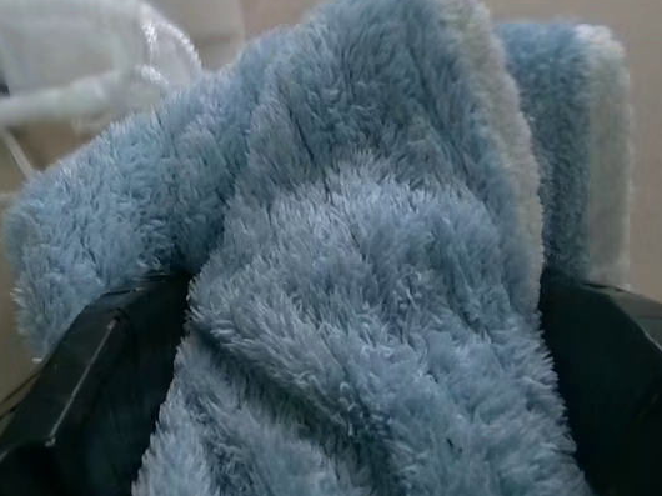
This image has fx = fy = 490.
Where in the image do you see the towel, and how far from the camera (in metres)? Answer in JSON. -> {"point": [360, 305], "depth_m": 0.069}
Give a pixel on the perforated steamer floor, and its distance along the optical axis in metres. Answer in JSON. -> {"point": null, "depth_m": null}
